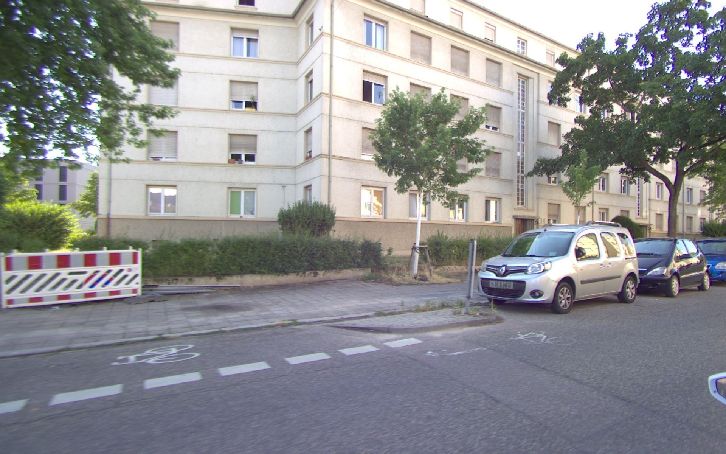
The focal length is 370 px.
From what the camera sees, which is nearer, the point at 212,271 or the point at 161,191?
the point at 212,271

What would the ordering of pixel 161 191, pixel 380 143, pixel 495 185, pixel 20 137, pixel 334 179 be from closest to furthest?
1. pixel 20 137
2. pixel 380 143
3. pixel 334 179
4. pixel 161 191
5. pixel 495 185

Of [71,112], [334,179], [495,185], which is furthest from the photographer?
[495,185]

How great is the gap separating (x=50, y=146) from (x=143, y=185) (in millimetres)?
12760

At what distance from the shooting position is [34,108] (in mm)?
7980

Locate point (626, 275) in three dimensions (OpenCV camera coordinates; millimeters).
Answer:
(6181, 1040, 8815)

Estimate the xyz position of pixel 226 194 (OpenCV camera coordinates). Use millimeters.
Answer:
(-8106, -1989, 21655)

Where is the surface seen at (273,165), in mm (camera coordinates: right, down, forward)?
(-5451, -3623, 21925)

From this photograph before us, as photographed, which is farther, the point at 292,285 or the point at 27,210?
the point at 27,210

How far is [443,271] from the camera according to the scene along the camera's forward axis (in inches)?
498

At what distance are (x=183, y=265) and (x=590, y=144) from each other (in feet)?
71.4

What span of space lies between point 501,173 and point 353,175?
1173 centimetres

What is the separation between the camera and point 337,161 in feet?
63.4

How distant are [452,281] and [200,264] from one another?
7113 mm

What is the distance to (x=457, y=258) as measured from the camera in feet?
46.9

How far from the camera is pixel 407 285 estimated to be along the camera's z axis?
10163 mm

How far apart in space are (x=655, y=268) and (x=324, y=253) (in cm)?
908

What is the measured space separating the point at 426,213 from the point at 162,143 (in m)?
15.7

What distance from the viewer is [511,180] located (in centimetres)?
2654

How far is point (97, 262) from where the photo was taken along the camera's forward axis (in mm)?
7356

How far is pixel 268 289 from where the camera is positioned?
364 inches

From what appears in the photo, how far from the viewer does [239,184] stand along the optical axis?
71.3 ft

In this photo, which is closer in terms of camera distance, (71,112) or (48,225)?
(71,112)
